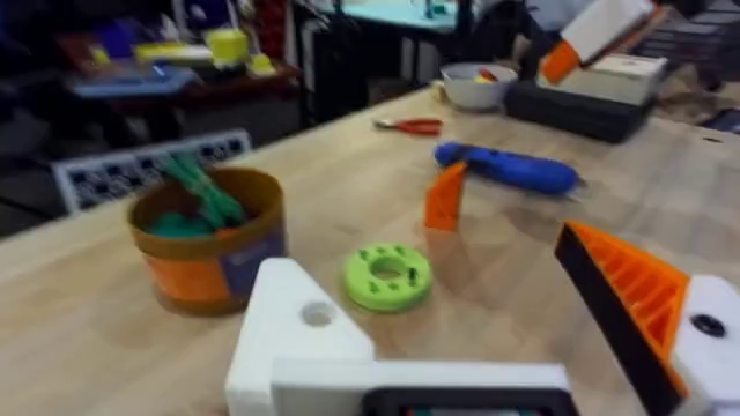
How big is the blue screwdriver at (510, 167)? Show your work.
Actual size ~ 20.6 cm
Endpoints: (434, 150), (577, 183)
Size in pixels = sqrt((577 - 434)**2 + (183 - 150)**2) = 147 px
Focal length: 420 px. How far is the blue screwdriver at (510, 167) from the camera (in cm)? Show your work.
Depth = focal length * actual size / size in pixels = 420 * 20.6 / 147 = 58.9 cm
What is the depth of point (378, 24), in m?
2.058
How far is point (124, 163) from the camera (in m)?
1.477
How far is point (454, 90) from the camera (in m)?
0.858
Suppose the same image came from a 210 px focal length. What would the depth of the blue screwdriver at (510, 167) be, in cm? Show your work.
Depth = focal length * actual size / size in pixels = 210 * 20.6 / 147 = 29.4 cm
